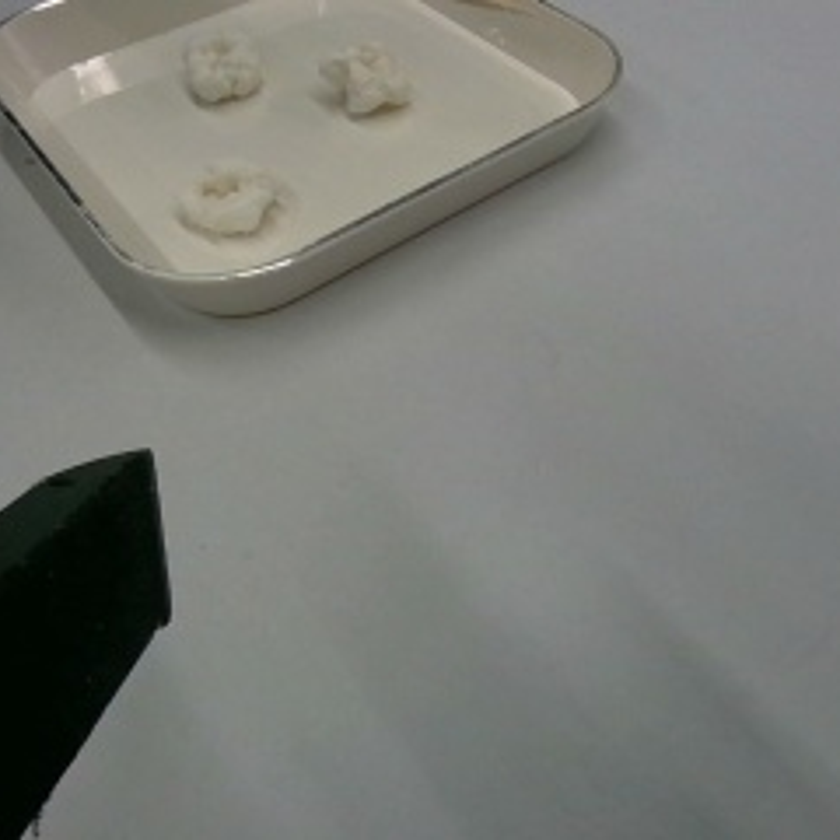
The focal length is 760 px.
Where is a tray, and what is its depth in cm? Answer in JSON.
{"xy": [512, 68], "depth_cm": 24.0}
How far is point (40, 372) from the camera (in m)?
0.170
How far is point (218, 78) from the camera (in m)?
0.221
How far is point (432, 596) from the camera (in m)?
0.137
